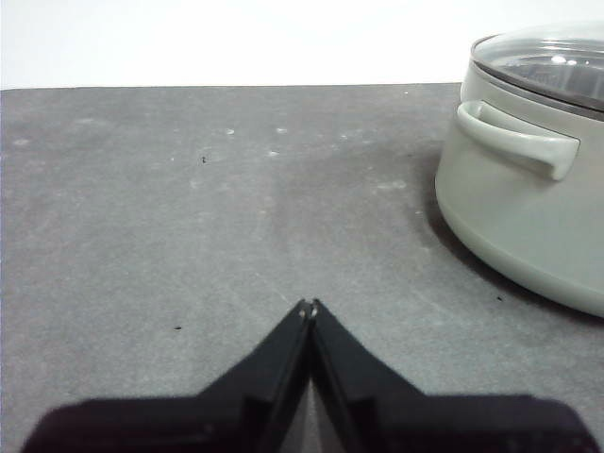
In this image, is the pot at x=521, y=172 less than 8 cm from the tips of the fingers? Return a boolean.
false
how should the end effector move to reach the lid, relative to itself
right by 21.7 cm, up by 7.6 cm, forward by 29.3 cm
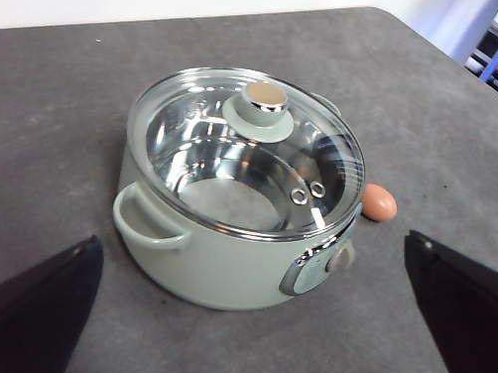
In this image, is the pot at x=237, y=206 less than 60 cm from the tips of the fingers? Return a boolean.
true
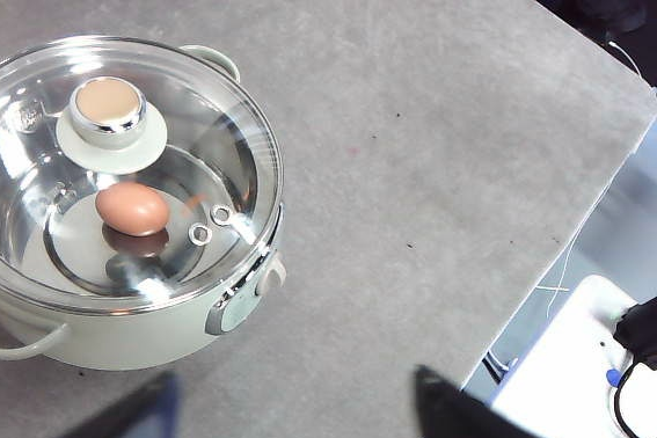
In this image, is the egg at x=128, y=205 less than 80 cm from the tips of the fingers? Return a boolean.
true
